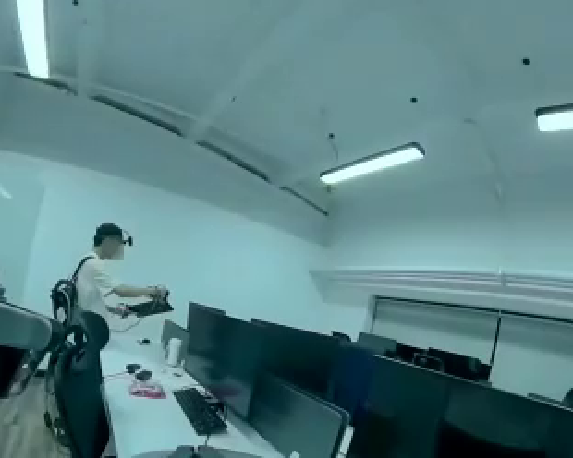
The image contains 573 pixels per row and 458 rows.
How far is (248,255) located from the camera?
391.4 cm

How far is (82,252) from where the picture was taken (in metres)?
2.512

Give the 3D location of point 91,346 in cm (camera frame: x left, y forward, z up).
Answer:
(57.5, 64.2, -33.4)

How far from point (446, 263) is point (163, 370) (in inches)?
134.13

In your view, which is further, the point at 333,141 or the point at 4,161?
the point at 333,141

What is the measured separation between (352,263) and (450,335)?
1733 mm

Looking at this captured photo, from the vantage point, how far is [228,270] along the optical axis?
11.969 ft

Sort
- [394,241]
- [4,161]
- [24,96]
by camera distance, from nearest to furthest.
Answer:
[4,161], [24,96], [394,241]

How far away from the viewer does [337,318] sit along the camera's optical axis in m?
4.461

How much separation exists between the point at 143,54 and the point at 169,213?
1819 mm

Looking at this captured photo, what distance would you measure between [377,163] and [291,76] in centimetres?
118.9

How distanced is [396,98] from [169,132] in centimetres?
268.4

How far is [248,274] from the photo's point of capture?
12.603ft

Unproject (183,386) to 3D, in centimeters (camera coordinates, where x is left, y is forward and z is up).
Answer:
(52.1, 126.3, -84.4)

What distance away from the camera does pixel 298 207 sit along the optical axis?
15.700 feet

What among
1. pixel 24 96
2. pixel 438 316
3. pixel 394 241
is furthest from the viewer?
pixel 394 241

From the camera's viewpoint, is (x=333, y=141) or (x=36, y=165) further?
(x=333, y=141)

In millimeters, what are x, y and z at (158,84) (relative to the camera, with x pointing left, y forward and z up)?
(1354, 3018, 1772)

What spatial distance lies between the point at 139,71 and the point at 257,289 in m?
3.114

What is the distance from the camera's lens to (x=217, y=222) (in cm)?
370.9

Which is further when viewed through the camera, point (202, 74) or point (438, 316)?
point (438, 316)

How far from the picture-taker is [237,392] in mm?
939

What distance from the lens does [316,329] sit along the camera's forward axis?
4.554 m
